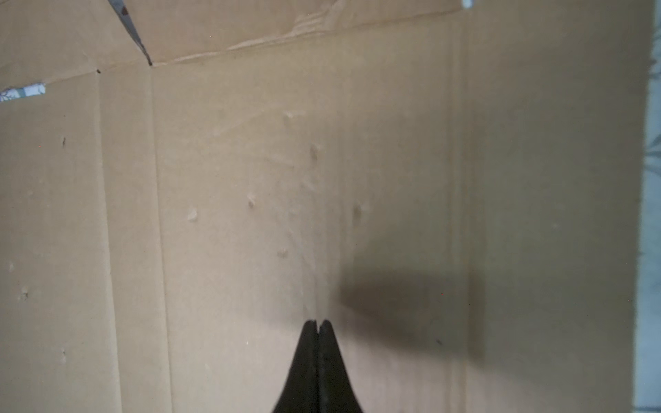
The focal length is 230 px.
**Question:** Depth to the paper box seen at [410, 307], please. (in centimetres)
**Answer:** about 10.6 cm

**Question:** For this image, determine the depth of the spot at [495, 366]. (in centimetres)
**Answer:** about 9.9 cm

**Question:** Is it the spot at [581, 223] or the spot at [196, 172] that's farther from the camera?
**Answer:** the spot at [196, 172]

**Question:** What's the z-distance of the spot at [91, 265] from the camera, in centimetres?
**Answer:** about 15.9 cm

**Question:** Estimate how far from the lens the spot at [363, 165] is. (in centimetres)
**Answer:** about 10.8 cm

**Question:** Estimate the real-world distance between the paper box seen at [410, 307] and the spot at [581, 223]. (in centimetres)
**Answer:** about 7.2 cm

